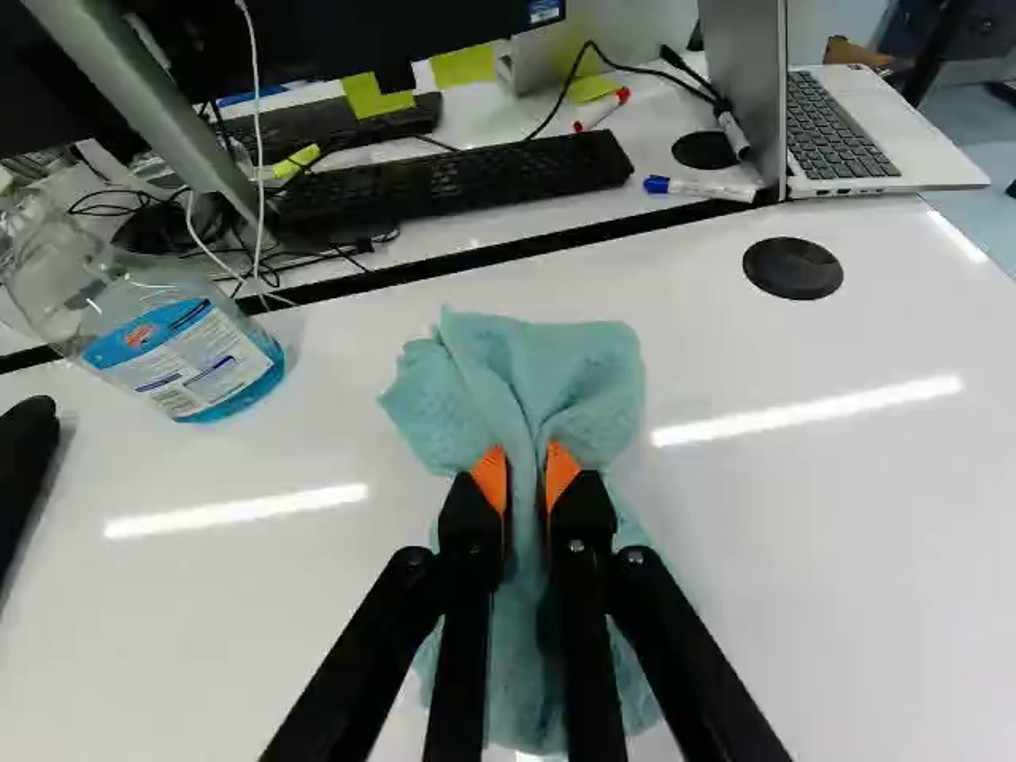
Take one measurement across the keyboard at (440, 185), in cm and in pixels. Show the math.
True span ≈ 42.5 cm
Edges: (280, 210), (625, 157)
Apparent span = sqrt((625 - 280)^2 + (210 - 157)^2) = 349 px
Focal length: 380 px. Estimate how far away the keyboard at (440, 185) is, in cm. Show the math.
Depth = focal length * true span / apparent span = 380 * 42.5 / 349 = 46.3 cm
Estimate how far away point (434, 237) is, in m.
0.457
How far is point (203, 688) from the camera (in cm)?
24.9
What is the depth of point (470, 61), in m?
0.449
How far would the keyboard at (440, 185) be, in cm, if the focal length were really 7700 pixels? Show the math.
Depth = focal length * true span / apparent span = 7700 * 42.5 / 349 = 937.7 cm
